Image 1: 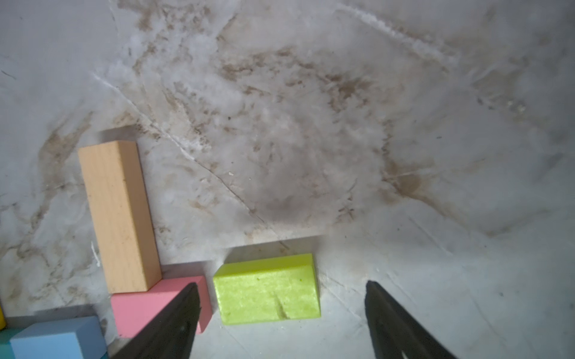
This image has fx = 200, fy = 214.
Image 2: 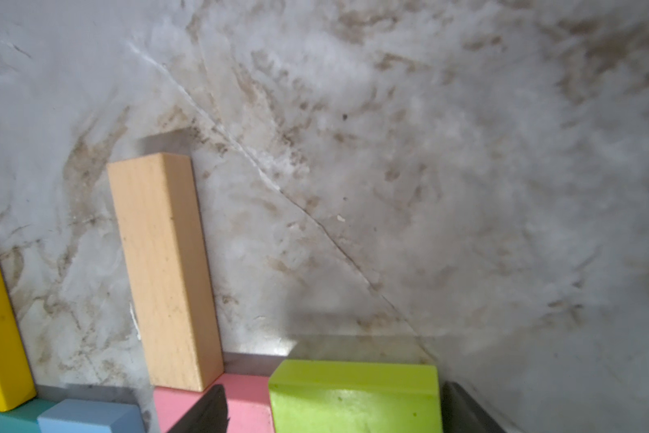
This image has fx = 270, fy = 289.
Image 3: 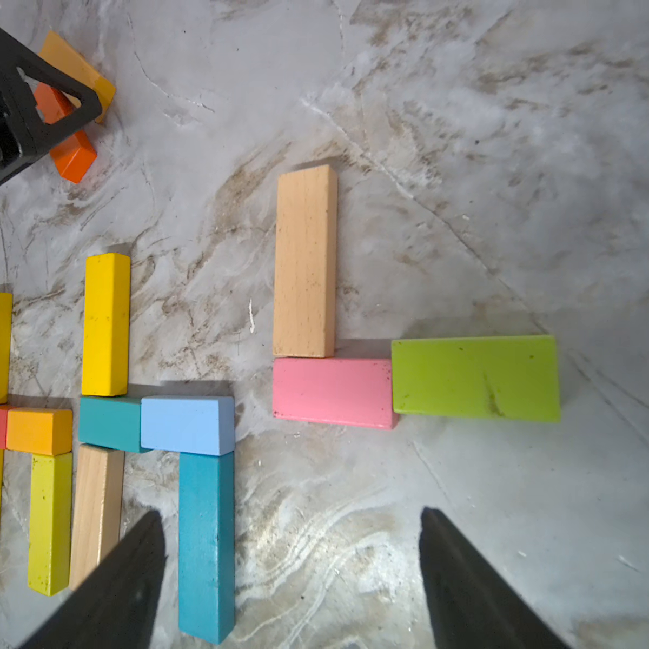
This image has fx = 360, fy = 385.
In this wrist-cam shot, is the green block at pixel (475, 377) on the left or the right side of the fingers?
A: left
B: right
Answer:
B
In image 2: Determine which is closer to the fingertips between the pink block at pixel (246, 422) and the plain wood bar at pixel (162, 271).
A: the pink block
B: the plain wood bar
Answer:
A
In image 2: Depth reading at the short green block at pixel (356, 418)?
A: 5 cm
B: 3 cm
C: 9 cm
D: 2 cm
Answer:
C
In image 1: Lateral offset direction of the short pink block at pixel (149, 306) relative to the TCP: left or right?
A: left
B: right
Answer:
A
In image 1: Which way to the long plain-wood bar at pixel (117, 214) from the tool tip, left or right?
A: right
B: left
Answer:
B
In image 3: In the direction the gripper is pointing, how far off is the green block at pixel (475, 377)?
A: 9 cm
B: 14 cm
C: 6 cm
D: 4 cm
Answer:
C
